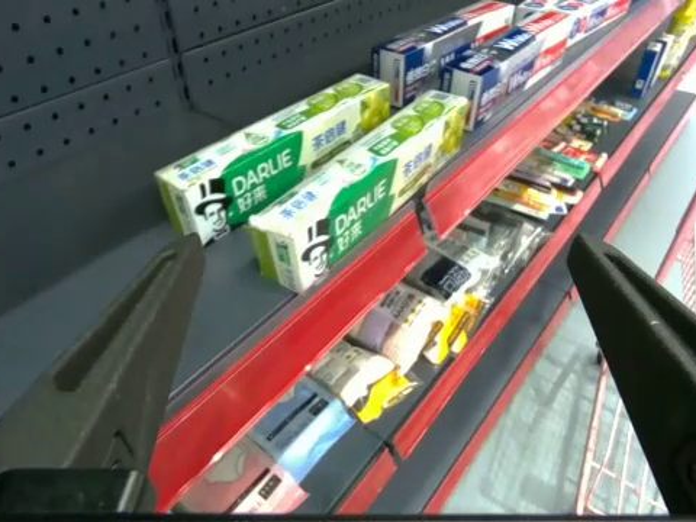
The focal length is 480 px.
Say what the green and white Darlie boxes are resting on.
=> A dark grey shelf
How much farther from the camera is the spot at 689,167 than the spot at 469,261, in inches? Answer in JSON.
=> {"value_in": 47.1}
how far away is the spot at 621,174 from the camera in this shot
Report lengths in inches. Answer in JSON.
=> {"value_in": 66.3}
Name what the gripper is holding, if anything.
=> Nothing
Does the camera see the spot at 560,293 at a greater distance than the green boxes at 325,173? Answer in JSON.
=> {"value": true}
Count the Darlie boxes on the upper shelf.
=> Two
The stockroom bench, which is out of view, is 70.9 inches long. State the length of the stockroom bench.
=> The stockroom bench is 70.9 inches long.
